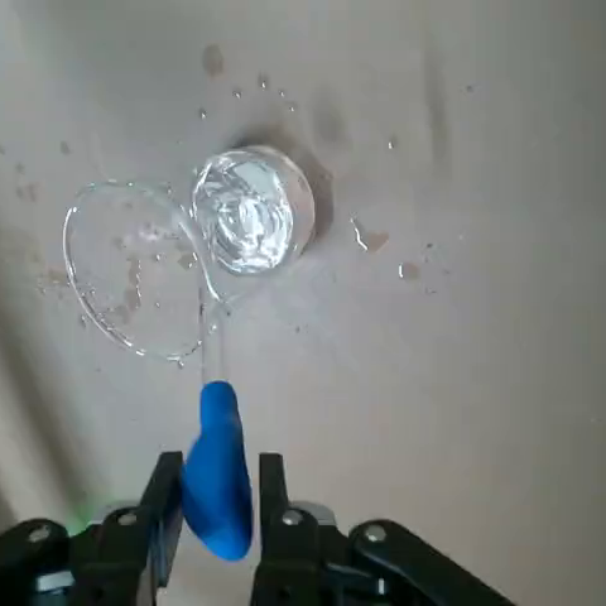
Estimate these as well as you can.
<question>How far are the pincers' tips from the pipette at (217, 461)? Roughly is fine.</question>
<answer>2 cm</answer>
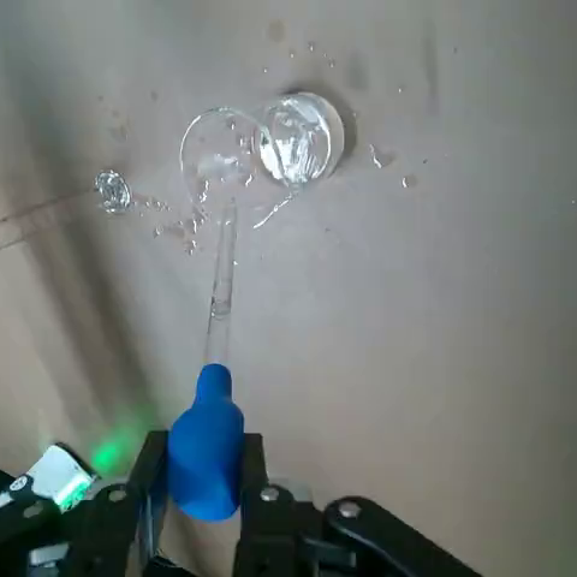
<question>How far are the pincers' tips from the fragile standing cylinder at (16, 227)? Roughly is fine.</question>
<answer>42 cm</answer>
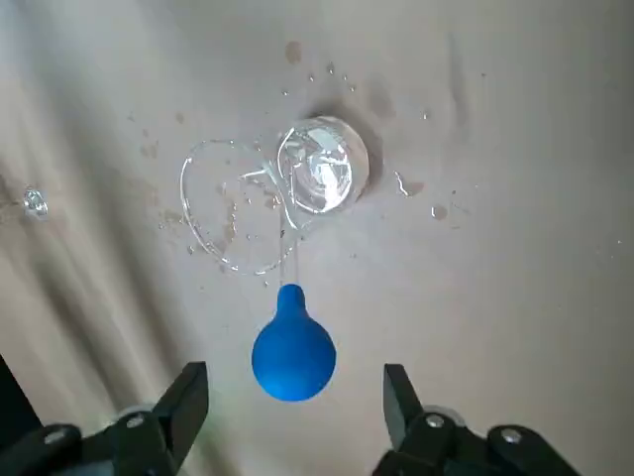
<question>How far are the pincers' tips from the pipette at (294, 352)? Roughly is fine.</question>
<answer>2 cm</answer>
